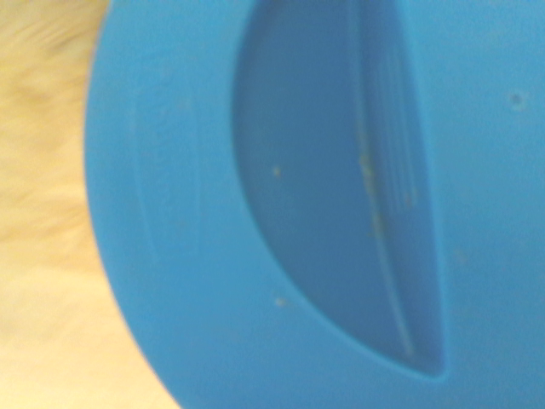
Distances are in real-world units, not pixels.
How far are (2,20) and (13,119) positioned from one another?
0.237 ft

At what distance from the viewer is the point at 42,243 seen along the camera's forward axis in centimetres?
39.0

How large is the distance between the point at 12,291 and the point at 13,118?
13.0 centimetres

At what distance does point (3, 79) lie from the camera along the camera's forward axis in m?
0.386

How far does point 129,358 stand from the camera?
386 mm

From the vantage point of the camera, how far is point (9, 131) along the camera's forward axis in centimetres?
39.6

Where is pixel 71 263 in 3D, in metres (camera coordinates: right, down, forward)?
(-0.151, 0.048, 0.389)

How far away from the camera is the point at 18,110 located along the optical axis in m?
0.394

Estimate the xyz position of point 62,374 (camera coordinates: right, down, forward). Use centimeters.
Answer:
(-15.5, 12.8, 38.2)

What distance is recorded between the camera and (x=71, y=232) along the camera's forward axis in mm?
390

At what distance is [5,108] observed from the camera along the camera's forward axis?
39.6 cm

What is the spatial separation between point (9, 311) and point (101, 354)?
0.245 feet

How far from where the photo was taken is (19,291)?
38.6cm

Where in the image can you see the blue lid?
[485,256]

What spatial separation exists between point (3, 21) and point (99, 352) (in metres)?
0.254
